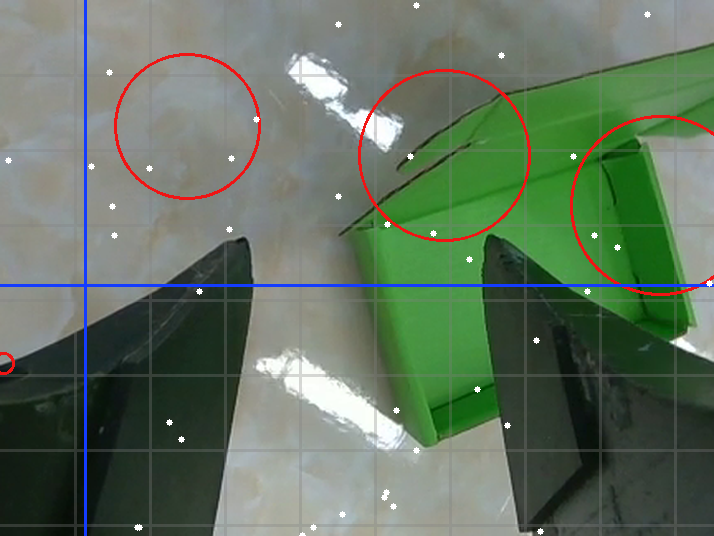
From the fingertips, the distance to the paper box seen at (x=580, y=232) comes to 165 mm.
